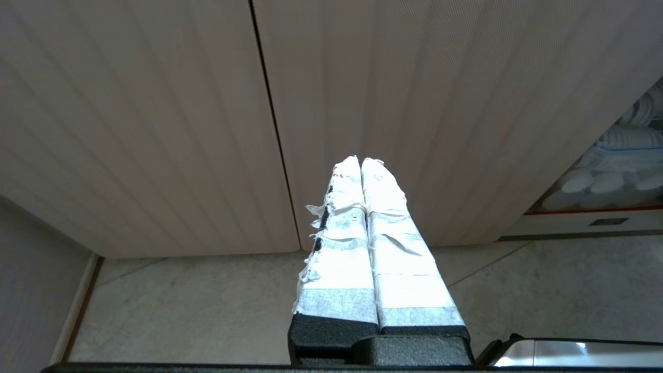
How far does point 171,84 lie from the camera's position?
339 mm

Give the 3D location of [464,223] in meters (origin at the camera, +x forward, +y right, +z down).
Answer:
(0.656, 0.259, 0.059)

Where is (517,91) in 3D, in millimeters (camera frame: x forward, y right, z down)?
(365, 202, -111)

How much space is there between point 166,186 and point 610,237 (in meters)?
0.990

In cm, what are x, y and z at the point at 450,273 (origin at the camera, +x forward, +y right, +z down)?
(77.4, 27.2, 18.5)

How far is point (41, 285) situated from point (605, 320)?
1139mm

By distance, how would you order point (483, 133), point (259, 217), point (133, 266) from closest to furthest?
point (483, 133)
point (259, 217)
point (133, 266)

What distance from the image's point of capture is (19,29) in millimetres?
286

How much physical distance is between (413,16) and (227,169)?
0.995ft

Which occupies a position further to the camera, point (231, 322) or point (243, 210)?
point (231, 322)

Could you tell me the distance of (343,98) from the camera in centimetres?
36.2

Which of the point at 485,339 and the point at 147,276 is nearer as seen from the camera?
the point at 485,339

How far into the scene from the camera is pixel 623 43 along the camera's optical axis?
1.047ft

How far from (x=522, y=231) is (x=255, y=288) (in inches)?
24.31

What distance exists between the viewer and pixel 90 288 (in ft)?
2.450

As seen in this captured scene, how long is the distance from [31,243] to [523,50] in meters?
0.824

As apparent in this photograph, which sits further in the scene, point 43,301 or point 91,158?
point 43,301

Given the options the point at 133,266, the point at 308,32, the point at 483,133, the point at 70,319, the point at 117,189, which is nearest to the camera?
the point at 308,32

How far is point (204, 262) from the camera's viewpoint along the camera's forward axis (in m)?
0.787

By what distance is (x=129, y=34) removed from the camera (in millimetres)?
291

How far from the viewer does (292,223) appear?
0.617m

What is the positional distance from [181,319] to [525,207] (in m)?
0.726

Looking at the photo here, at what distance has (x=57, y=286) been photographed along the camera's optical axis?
0.671 m
